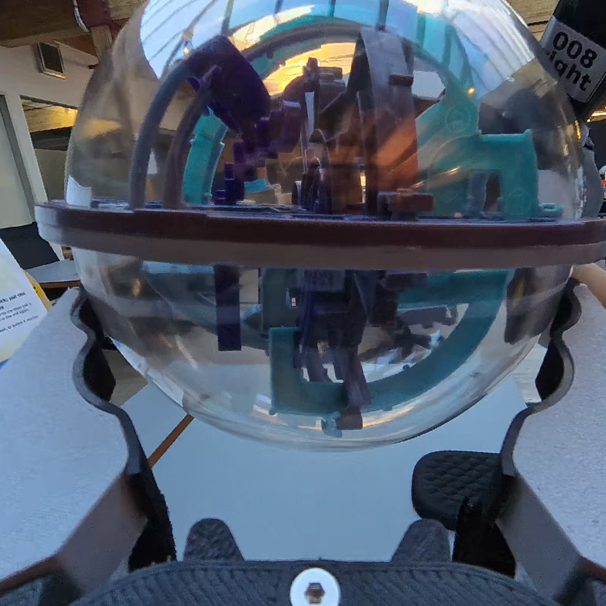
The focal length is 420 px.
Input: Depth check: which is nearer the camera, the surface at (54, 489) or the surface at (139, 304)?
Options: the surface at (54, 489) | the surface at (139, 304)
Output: the surface at (54, 489)
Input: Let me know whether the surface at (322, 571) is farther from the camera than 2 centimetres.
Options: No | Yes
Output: Yes
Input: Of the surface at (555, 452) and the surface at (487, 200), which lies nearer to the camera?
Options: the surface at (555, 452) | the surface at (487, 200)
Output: the surface at (555, 452)
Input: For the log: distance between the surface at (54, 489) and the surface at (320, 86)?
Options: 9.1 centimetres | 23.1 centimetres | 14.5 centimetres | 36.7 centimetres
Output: 9.1 centimetres
